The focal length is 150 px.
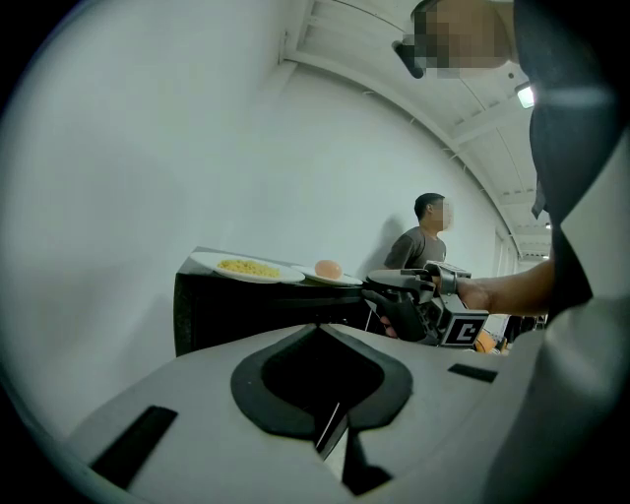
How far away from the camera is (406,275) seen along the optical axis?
8.71 inches

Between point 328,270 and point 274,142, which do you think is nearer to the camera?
point 328,270

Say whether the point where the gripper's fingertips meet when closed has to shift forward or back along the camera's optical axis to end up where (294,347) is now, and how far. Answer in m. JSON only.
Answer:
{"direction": "back", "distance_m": 0.028}

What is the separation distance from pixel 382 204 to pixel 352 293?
0.99 meters

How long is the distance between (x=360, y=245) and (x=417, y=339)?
0.90 metres

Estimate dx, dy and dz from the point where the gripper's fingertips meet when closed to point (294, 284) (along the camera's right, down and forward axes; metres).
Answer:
(-0.036, -0.007, 0.089)

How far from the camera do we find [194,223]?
683 millimetres

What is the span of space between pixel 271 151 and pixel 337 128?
55.2 cm

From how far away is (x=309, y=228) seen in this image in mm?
927

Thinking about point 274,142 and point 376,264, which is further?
point 376,264

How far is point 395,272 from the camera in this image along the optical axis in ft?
0.78

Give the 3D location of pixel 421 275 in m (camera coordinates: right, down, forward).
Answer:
(0.182, 0.041, 0.221)

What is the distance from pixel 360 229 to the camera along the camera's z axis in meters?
1.02

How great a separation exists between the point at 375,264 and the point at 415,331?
951 millimetres

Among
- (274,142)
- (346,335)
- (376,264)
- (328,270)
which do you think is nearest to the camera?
(346,335)

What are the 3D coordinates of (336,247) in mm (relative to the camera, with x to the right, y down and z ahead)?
(139, -23, 982)

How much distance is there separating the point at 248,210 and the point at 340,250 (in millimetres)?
633

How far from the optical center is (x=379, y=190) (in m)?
1.05

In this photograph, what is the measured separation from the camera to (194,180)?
64.6cm

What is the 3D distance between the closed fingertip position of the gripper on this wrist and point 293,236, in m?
0.82

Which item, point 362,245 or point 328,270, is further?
point 362,245

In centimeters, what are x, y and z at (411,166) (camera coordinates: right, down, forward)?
(90.9, -79.4, 114.4)

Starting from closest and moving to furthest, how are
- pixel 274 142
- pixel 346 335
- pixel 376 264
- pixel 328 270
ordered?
1. pixel 346 335
2. pixel 328 270
3. pixel 274 142
4. pixel 376 264

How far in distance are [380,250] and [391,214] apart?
31.0 centimetres

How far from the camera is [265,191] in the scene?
836 millimetres

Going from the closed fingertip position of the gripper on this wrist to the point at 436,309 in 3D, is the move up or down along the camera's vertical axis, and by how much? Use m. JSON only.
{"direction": "down", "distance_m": 0.027}

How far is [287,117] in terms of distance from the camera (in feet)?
2.74
